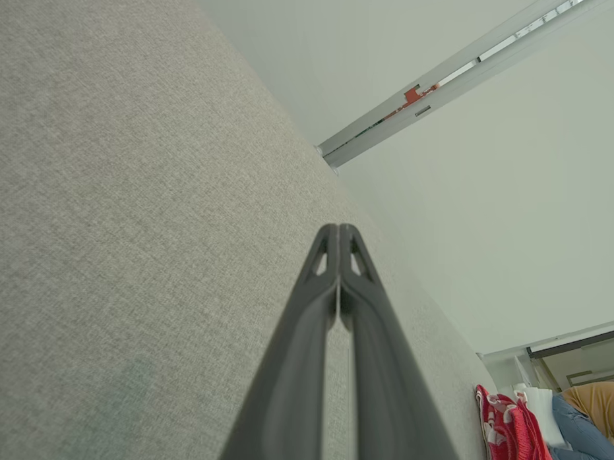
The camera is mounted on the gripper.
- How far is the spot at pixel (529, 320) from me, looking through this camera? Use a full sentence.
- The range from the camera to the spot at pixel (529, 320) is 102.4 cm.
- Which is closer to where the photo was taken from, the spot at pixel (285, 270) or the spot at pixel (518, 225)? Use a full sentence.
- In the comparison between the spot at pixel (285, 270) and the spot at pixel (518, 225), the closer to the camera is the spot at pixel (285, 270).
- Which is closer to the camera if you compare the spot at pixel (405, 162) and the spot at pixel (98, 201)? Use a full sentence.
- Comparing the spot at pixel (405, 162) and the spot at pixel (98, 201), the smaller distance from the camera belongs to the spot at pixel (98, 201).
